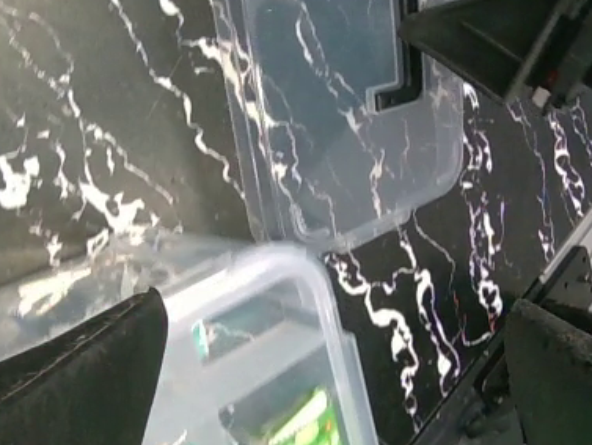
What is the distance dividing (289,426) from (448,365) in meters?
0.286

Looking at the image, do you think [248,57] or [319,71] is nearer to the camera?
[248,57]

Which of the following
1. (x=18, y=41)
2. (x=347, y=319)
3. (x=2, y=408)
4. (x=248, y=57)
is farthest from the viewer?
(x=347, y=319)

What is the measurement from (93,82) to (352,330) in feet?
0.746

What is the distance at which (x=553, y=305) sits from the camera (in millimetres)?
559

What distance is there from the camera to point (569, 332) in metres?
0.111

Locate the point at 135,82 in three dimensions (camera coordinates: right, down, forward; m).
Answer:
(-0.078, -0.069, 0.309)

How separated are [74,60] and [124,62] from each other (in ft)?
0.079

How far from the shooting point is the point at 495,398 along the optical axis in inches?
20.47

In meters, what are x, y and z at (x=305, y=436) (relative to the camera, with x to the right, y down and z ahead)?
(0.004, 0.081, 0.233)

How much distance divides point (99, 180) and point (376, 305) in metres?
0.211

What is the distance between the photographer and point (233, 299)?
0.204 meters

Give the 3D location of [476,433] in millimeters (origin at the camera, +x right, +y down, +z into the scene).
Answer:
(154, 180, 512)

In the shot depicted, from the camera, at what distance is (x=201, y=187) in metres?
0.337

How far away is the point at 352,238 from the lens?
40.9 cm

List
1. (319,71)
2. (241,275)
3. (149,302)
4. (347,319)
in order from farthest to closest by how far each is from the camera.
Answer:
(347,319)
(319,71)
(241,275)
(149,302)

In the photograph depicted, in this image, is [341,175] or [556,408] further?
[341,175]

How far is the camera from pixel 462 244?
483 millimetres

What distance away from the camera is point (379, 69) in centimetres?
40.9

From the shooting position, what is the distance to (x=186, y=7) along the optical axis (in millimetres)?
322

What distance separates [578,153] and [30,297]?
50.8 cm

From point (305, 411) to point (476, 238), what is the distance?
0.301 m
